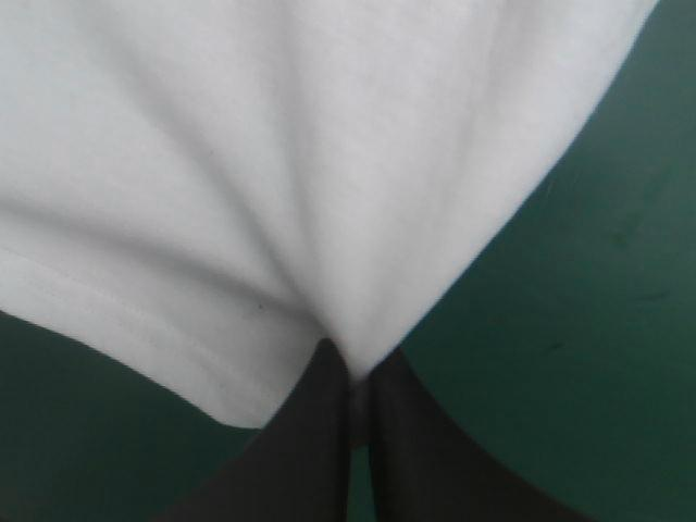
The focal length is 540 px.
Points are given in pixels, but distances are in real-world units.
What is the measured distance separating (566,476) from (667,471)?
0.102 ft

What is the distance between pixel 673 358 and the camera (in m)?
0.161

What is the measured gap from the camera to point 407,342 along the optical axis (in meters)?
0.174

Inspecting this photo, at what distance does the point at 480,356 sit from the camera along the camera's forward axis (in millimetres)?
172

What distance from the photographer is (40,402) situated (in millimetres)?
203

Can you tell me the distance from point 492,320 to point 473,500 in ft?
0.359

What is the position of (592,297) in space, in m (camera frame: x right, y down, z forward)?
(0.072, 0.018, 0.159)

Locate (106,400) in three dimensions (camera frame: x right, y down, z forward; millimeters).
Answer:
(-87, 60, 197)

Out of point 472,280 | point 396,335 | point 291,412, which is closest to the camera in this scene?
point 291,412

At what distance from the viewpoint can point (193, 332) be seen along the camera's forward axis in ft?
0.535

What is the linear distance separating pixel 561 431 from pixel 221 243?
4.89 inches

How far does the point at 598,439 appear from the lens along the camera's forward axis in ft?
0.573

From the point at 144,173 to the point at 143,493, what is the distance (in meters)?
0.130

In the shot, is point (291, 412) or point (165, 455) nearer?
point (291, 412)

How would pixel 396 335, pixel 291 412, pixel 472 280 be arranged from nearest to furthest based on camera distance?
pixel 291 412
pixel 396 335
pixel 472 280

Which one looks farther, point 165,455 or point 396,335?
point 165,455

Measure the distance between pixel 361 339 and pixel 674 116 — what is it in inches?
3.95

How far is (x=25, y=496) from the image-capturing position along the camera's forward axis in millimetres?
220

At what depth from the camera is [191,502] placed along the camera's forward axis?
6.3 cm

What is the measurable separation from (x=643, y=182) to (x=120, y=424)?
19.1cm

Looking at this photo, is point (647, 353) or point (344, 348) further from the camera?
point (647, 353)

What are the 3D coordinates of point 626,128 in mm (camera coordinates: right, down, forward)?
(74, -28, 143)

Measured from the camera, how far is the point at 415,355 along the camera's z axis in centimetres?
17.5
